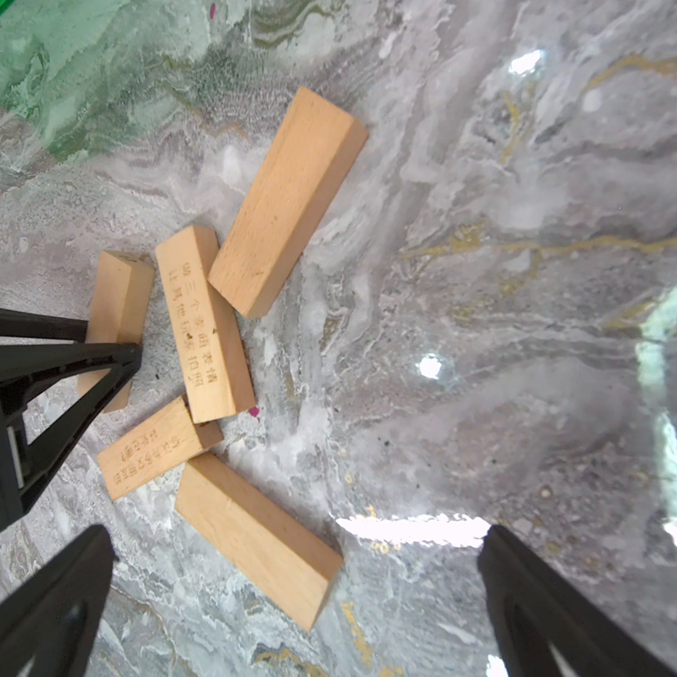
Q1. What's the forward offset of the tan wood building block located at (x=319, y=139) from the fingertips along the tool axis?
A1. About 0.076 m.

Q2. To center the tan wood building block located at (x=319, y=139) on the gripper's axis, what sideways and vertical motion is required?
A2. Right: 0.008 m / up: 0.085 m.

